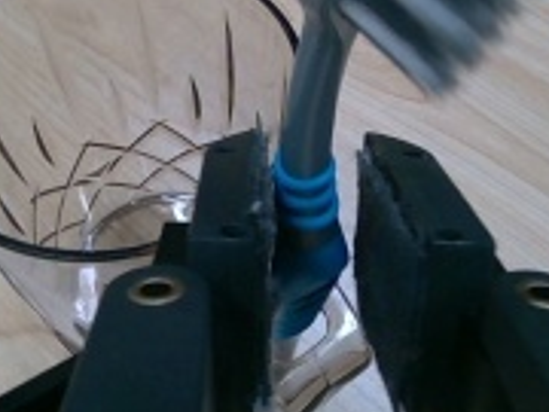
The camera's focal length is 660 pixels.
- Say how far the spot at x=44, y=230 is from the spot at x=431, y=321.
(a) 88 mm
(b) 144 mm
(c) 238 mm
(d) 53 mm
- b
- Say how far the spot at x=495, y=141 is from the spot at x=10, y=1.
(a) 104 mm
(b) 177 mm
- b
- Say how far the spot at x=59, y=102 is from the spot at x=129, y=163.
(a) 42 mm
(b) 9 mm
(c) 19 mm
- a
